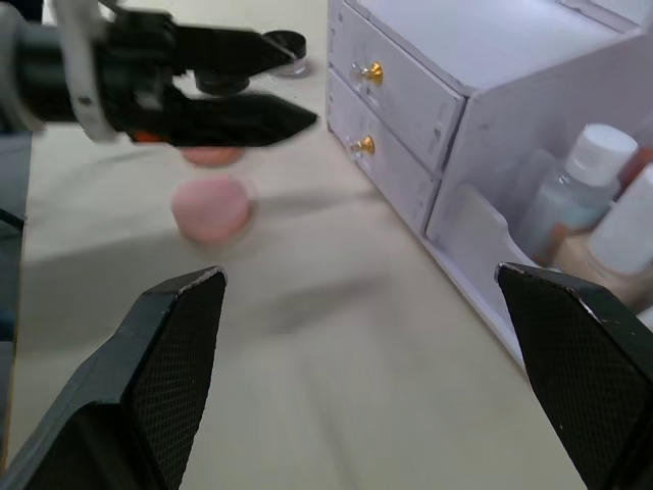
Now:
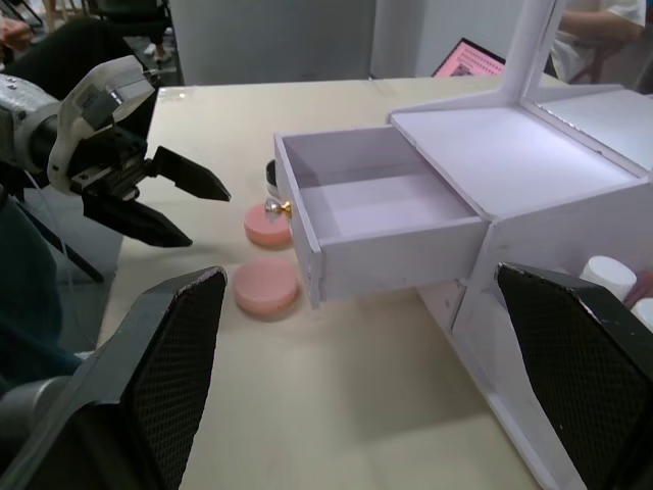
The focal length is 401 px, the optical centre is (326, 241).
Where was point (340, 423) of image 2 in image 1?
[317, 345]
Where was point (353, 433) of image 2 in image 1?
[333, 354]
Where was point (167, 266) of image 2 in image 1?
[91, 201]
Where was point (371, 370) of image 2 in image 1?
[344, 284]
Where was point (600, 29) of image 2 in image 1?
out of view
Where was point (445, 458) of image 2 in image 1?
[433, 364]
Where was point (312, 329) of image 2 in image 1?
[273, 249]
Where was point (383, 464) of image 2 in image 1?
[369, 381]
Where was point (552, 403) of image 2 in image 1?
on the gripper
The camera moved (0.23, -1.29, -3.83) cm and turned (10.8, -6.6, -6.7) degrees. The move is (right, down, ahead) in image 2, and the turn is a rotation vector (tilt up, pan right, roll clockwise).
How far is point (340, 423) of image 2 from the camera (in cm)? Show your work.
In image 1: (317, 345)
Lens distortion: small
Without the rotation = (317, 345) rotated by (-10.8, 6.6, 6.7) degrees = (347, 432)
Shift in y = 432 - 423 = 9 px, too small to triangulate
Depth by eye ≈ 25.3 cm
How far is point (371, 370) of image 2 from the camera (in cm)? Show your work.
In image 1: (344, 284)
Lens distortion: small
Without the rotation = (344, 284) rotated by (-10.8, 6.6, 6.7) degrees = (382, 369)
Shift in x = 382 - 371 = 11 px
Pixels from centre = 382 - 326 = 56 px
Depth = (focal length × move right - pixels from centre × move ahead) / shift = (401 × 0.23 - 56 × (-3.83)) / 11 = (92.23 - (-214.48)) / 11 = 306.71 / 11 = 27.9 cm
